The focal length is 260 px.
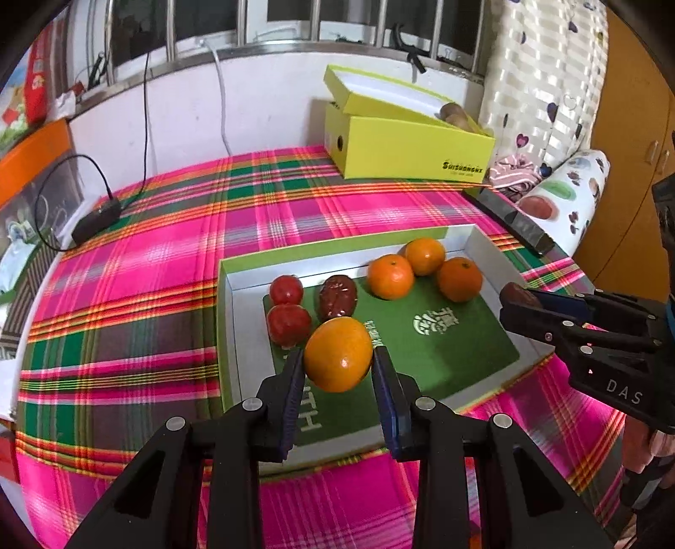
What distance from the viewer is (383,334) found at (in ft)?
0.616

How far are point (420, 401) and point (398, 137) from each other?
1.152 feet

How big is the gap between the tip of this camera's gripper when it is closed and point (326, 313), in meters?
0.052

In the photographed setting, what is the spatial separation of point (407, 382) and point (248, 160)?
44.5 cm

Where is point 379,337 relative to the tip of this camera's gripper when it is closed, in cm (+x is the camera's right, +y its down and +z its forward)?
(3.1, 0.2, 5.5)

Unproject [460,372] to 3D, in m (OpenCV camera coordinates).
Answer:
(0.090, 0.062, 0.168)

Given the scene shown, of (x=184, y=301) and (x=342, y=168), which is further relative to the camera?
(x=342, y=168)

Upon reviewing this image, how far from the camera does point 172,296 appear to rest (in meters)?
0.199

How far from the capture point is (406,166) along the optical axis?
0.360 m

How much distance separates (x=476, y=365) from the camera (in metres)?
0.172

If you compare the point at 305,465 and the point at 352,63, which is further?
the point at 352,63

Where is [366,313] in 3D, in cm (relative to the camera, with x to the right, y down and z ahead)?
(2.2, 2.1, 19.9)

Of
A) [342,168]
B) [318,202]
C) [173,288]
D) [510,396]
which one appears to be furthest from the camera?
[342,168]

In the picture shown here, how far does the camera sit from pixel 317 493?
114 millimetres

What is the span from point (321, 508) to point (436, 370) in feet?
0.394

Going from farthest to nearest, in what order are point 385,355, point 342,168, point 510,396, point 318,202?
1. point 342,168
2. point 318,202
3. point 510,396
4. point 385,355

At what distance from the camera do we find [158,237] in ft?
0.834

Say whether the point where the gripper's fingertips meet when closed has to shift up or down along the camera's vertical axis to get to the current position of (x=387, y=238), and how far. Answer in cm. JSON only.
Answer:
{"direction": "up", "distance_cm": 7.6}

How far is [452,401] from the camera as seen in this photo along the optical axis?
6.05 inches

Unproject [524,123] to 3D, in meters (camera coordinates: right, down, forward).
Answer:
(0.521, -0.454, 0.474)

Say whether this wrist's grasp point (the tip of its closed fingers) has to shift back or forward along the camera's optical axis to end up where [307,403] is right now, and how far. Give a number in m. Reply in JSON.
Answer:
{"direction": "forward", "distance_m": 0.019}

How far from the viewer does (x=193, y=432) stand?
65 millimetres

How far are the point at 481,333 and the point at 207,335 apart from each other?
8.65 inches

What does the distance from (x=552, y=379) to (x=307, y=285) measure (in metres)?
0.237

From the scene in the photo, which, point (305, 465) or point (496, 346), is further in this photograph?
point (496, 346)

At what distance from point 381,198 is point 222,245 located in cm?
20.6

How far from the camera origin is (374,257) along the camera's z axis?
8.91 inches
